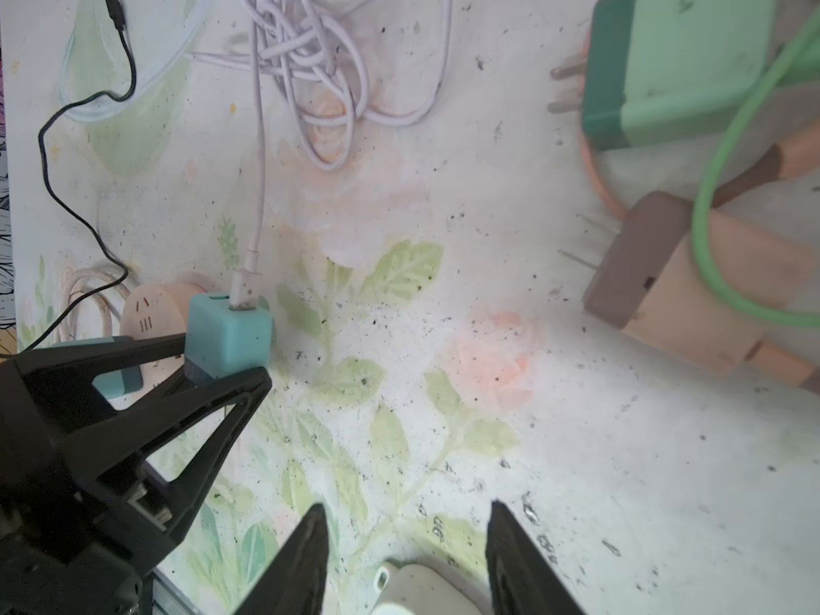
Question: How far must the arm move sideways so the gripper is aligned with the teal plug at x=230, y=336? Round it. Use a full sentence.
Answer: The lateral offset of the teal plug at x=230, y=336 from the gripper fingertips is 0.08 m left.

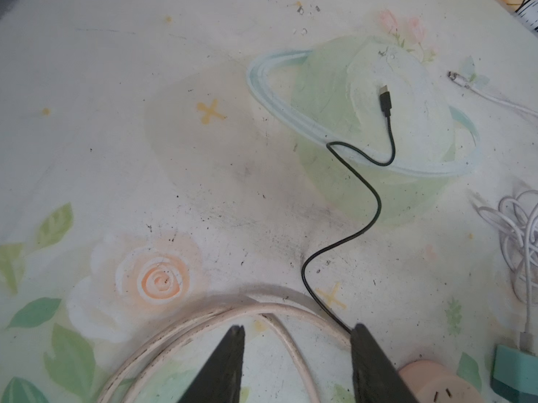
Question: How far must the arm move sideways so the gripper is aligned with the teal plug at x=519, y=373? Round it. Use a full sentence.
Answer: The lateral offset of the teal plug at x=519, y=373 from the gripper fingertips is 0.21 m right.

